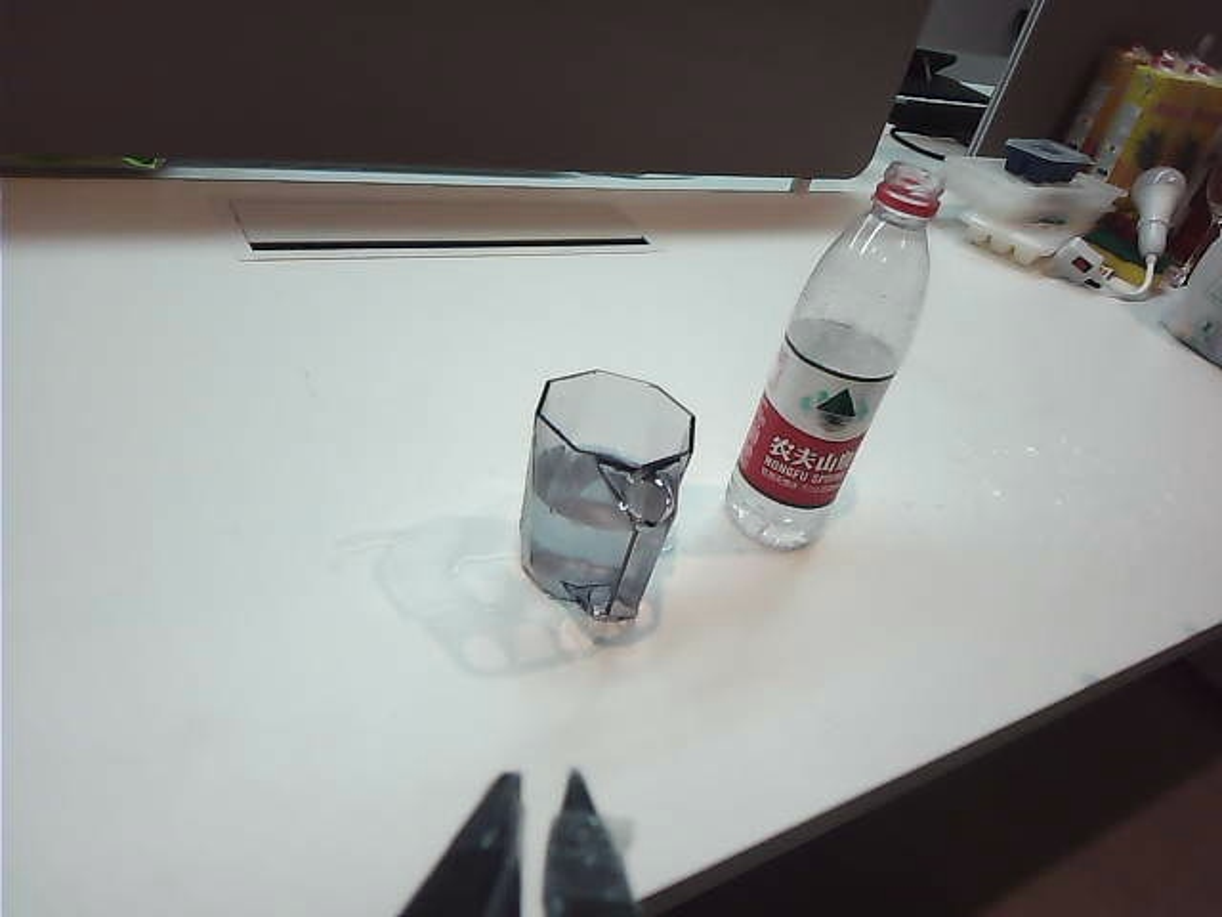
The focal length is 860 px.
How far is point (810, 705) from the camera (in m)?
0.442
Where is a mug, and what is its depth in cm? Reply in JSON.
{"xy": [600, 495], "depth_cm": 40.3}
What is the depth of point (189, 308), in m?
0.603
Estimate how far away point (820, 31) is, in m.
0.972
